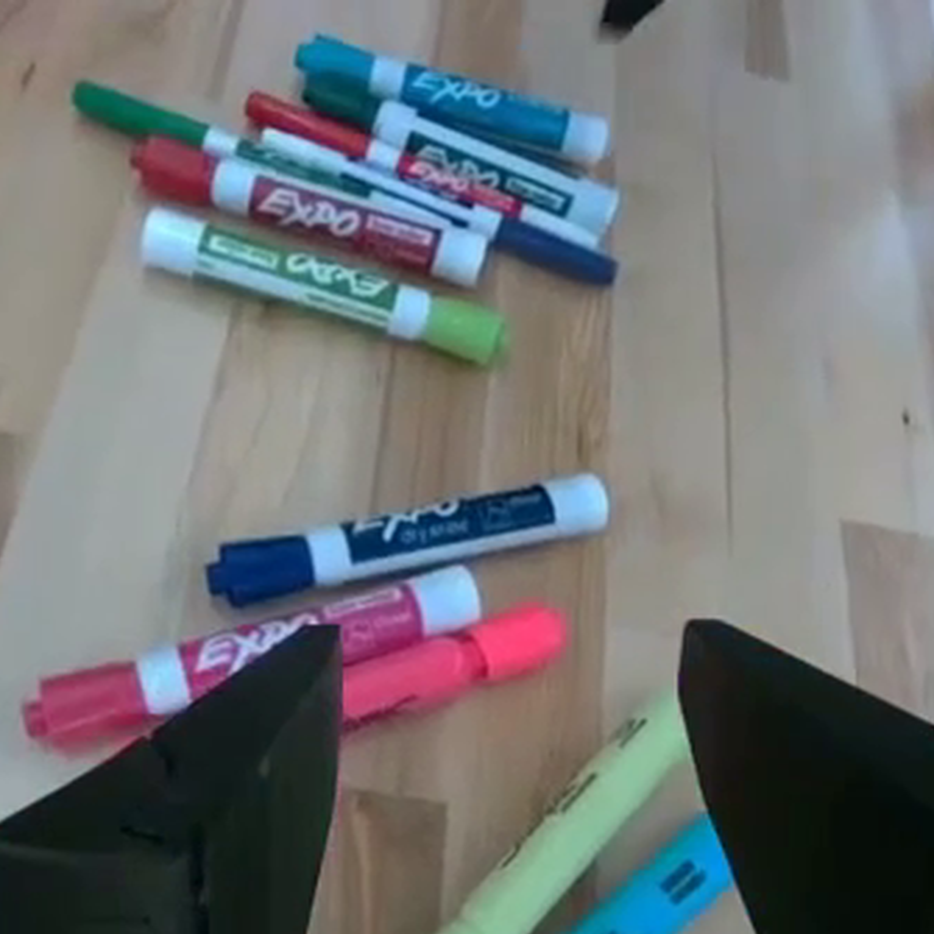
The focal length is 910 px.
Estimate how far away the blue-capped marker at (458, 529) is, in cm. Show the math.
True size: about 12.1 cm
Opposite edges: (207, 580), (606, 500)
Apparent size = sqrt((606 - 207)^2 + (580 - 500)^2) = 407 px
Depth = focal length * true size / apparent size = 910 * 12.1 / 407 = 27.1 cm
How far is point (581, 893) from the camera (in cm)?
24.4
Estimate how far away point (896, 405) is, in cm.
34.7
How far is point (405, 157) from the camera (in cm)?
32.7
